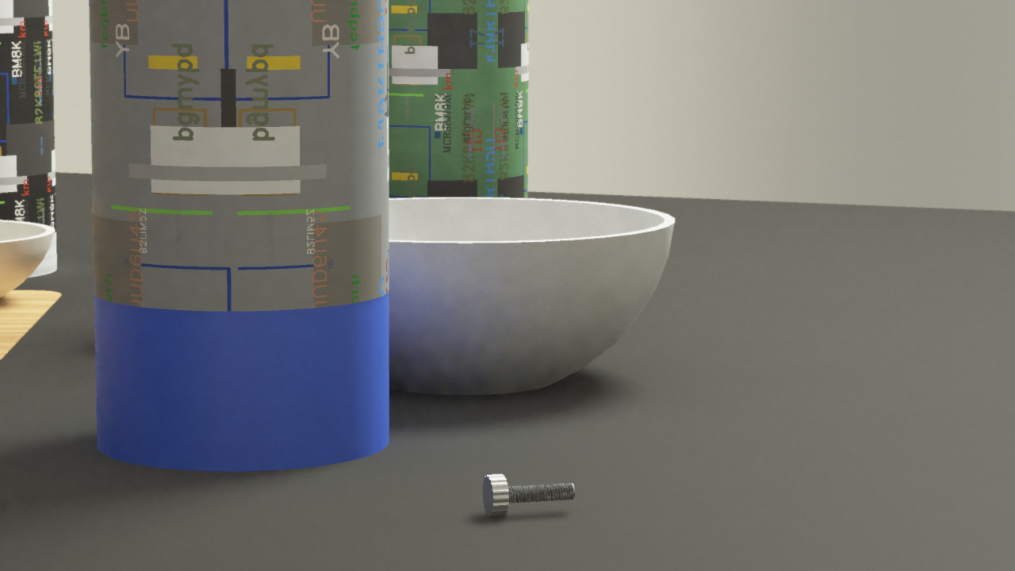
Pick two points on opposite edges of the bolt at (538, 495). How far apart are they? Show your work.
True size ~ 2.2 cm
Opposite edges: (483, 495), (574, 495)
Size in the image = 574 - 483 = 91 px
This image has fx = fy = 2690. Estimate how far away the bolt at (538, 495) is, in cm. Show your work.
Distance = focal length * true size / size in the image = 2690 * 2.2 / 91 = 65.0 cm
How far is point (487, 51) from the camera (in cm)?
87.9
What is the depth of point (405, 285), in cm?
73.9
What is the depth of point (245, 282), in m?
0.66
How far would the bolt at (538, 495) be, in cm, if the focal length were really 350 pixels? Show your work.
Distance = focal length * true size / size in the image = 350 * 2.2 / 91 = 8.5 cm
